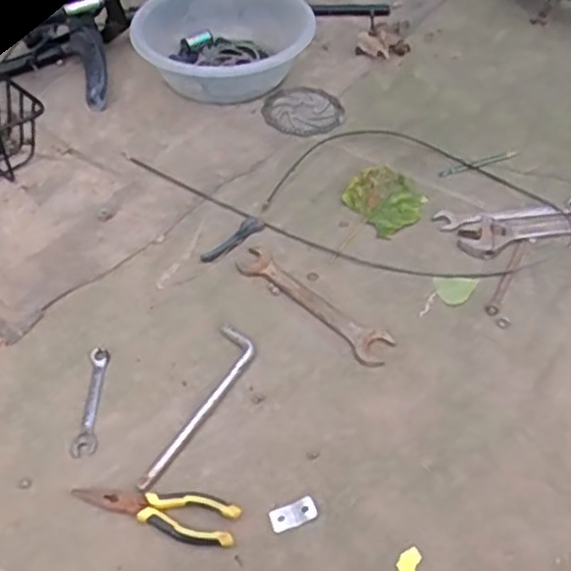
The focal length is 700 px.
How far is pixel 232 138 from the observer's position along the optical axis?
4.078ft

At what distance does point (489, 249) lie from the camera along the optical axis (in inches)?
41.23

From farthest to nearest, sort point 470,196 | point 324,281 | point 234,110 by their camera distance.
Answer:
point 234,110, point 470,196, point 324,281

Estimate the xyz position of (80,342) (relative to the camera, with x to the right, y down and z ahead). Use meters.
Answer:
(-0.278, 0.078, 0.945)

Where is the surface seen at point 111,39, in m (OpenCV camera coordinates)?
(-0.350, -0.494, 1.389)

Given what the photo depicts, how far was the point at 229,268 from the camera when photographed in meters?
1.04

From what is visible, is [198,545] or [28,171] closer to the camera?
[198,545]

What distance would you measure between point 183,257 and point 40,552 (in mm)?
461

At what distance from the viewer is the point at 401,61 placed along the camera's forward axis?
4.655 feet

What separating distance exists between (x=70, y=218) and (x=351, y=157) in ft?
1.61

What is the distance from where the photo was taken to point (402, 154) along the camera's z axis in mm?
1196

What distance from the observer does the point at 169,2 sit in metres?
1.34

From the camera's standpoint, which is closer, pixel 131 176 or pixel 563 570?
pixel 563 570

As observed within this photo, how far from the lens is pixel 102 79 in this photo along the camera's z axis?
1321 millimetres

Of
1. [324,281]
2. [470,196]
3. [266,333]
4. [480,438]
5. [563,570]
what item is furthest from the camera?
[470,196]

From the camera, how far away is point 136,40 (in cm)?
122.2

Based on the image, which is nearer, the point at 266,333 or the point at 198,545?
the point at 198,545

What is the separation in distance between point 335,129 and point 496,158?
11.29 inches

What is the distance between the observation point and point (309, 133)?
1.25m

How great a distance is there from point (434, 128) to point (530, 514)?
2.363 ft

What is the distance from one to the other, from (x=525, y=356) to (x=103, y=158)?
76.2 centimetres

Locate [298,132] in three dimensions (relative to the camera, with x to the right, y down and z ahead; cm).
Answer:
(2.4, -27.6, 125.5)

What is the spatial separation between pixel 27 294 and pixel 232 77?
21.37 inches
